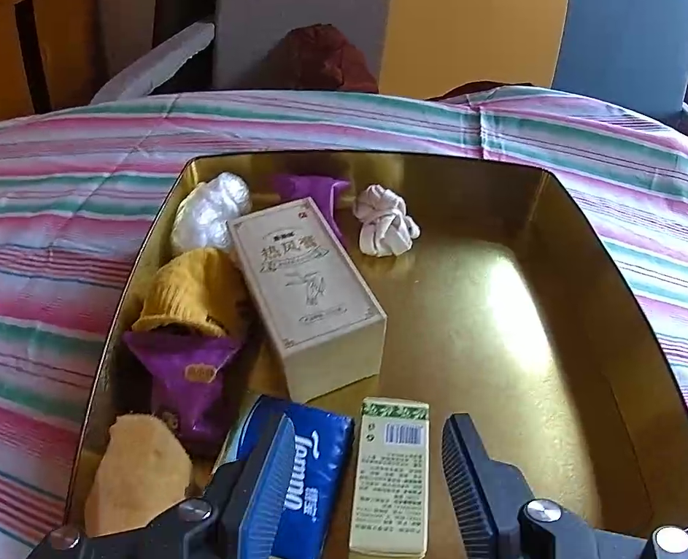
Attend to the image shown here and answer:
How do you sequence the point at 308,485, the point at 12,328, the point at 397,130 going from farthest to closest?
the point at 397,130 > the point at 12,328 > the point at 308,485

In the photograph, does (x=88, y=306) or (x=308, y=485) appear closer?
(x=308, y=485)

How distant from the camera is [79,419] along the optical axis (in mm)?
209

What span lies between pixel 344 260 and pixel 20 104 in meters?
1.099

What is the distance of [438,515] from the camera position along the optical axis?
186 millimetres

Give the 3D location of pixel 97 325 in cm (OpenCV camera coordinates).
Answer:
(-15.9, 2.8, 25.6)

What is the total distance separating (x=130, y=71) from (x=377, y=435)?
2.384 ft

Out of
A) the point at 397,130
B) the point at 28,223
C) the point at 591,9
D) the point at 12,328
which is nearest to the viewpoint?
the point at 12,328

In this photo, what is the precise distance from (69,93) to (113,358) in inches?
46.29

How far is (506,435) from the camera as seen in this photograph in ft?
0.710

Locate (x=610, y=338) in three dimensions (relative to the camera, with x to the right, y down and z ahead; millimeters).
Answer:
(161, 34, 236)

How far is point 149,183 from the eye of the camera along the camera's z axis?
0.367m

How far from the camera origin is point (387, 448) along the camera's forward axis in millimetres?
177

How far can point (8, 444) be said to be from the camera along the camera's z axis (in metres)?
0.191

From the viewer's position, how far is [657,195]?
16.56 inches

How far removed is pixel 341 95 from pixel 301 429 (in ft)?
1.305

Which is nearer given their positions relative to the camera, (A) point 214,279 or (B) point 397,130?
(A) point 214,279

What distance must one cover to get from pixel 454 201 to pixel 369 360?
17.1 centimetres

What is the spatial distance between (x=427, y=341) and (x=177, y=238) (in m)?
0.164

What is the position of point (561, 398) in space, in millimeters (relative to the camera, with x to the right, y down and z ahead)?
(125, 68, 231)

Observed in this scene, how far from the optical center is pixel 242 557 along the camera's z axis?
0.224 ft

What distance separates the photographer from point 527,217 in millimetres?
336
